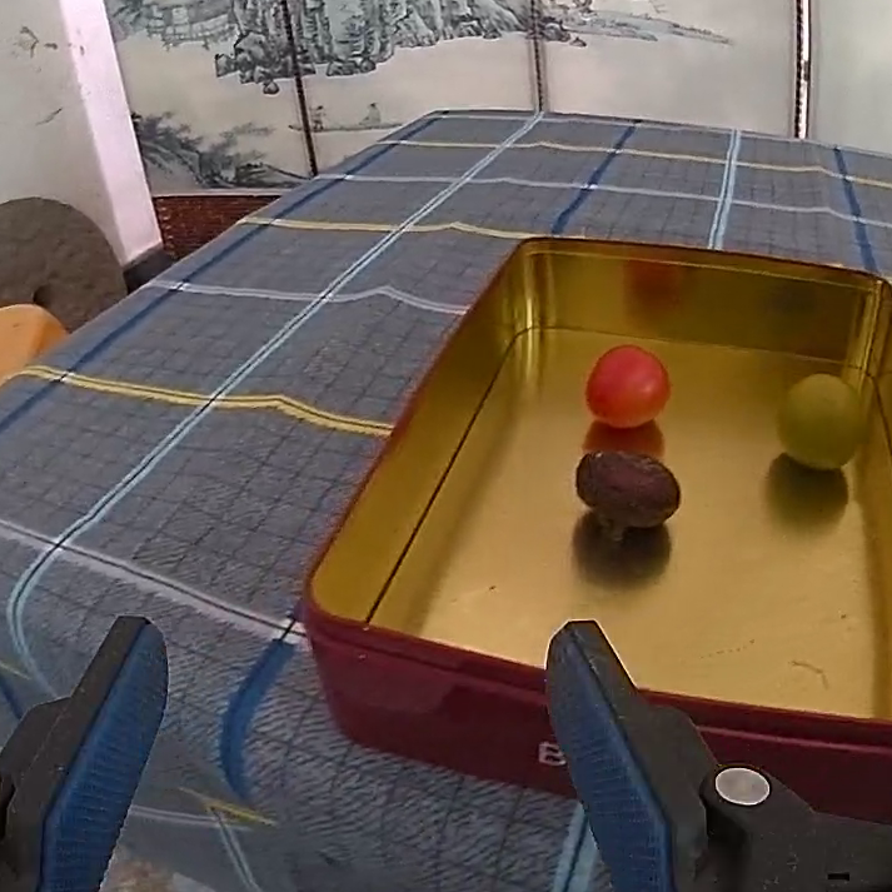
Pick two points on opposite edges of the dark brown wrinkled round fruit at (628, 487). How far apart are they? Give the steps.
Real size ≈ 2.5 cm
Edge pixels: (628, 452), (628, 531)
Apparent size = 531 - 452 = 79 px
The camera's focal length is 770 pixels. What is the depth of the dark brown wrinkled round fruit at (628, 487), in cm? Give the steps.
Distance = focal length × real size / apparent size = 770 × 2.5 / 79 = 24.4 cm
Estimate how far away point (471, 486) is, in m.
0.279
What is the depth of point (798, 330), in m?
0.306
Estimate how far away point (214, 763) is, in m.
0.216
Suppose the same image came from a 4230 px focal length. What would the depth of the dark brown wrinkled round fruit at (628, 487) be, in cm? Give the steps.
Distance = focal length × real size / apparent size = 4230 × 2.5 / 79 = 133.9 cm
